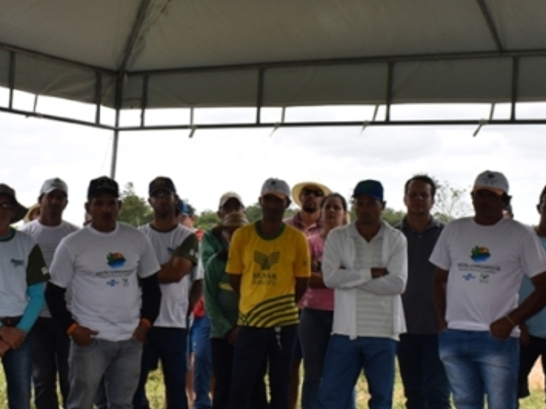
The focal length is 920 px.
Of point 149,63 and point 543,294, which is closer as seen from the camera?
point 543,294

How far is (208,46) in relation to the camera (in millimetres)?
7960

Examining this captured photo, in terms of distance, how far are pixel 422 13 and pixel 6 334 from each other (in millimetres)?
3904

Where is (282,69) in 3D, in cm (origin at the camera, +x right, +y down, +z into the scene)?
(7, -118, 812)

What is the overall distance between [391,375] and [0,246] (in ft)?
9.18

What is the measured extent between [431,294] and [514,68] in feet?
6.71

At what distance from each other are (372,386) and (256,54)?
122 inches

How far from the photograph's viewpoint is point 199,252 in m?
7.94

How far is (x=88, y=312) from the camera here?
603 centimetres

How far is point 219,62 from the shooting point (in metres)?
8.23

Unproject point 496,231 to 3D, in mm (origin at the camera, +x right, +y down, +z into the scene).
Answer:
(1409, 173, 6129)

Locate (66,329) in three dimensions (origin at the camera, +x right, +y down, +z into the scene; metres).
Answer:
(-1.39, 0.85, 6.09)

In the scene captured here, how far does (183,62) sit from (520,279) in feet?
12.2

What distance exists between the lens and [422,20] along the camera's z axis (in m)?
7.26

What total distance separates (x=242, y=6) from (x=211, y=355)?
2.89 m

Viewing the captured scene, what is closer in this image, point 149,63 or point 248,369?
point 248,369

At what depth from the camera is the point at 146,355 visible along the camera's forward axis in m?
7.16

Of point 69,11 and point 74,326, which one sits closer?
point 74,326

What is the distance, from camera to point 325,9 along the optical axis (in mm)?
7260

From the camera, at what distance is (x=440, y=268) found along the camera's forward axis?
6.34m

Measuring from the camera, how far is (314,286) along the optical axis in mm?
7051
